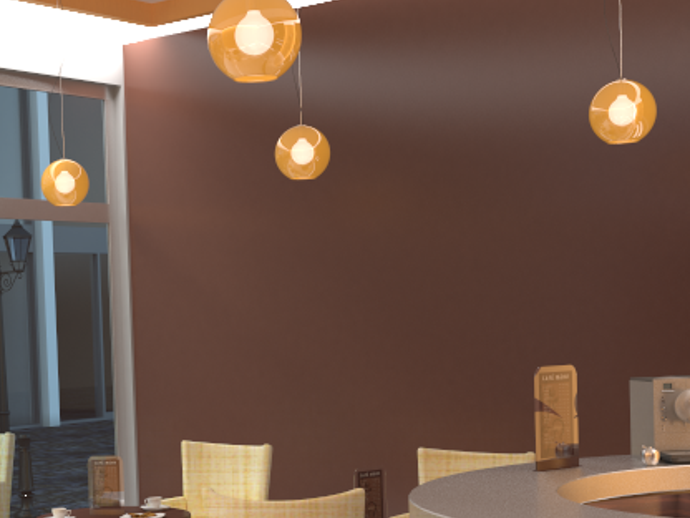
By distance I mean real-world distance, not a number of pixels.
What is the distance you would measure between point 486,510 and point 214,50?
5.58 feet

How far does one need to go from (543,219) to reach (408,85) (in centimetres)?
132

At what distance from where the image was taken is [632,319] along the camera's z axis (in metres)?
8.25

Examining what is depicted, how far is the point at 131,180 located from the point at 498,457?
404 cm

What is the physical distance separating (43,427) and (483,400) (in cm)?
312

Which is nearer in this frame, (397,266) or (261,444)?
(397,266)

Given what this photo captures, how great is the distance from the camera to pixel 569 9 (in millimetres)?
8608

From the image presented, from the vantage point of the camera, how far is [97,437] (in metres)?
10.5

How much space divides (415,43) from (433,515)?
16.8ft

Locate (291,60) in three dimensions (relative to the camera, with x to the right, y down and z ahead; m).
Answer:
(-0.17, -0.62, 4.70)

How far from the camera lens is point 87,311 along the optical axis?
10495 mm

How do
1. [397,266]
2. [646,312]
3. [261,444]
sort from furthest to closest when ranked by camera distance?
1. [261,444]
2. [397,266]
3. [646,312]

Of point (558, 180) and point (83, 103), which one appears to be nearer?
point (558, 180)

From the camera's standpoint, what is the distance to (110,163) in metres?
10.8

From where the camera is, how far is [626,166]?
8.30 m

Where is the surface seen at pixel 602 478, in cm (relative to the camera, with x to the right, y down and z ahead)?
(99, 85, 580)

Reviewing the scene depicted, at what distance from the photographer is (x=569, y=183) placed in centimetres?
859

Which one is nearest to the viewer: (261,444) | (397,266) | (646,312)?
(646,312)

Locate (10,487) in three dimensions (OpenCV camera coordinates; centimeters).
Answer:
(-227, 155, 976)

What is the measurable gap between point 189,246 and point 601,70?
335 centimetres

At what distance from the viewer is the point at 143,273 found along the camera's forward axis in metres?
10.7

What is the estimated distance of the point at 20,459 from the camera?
9.86 metres
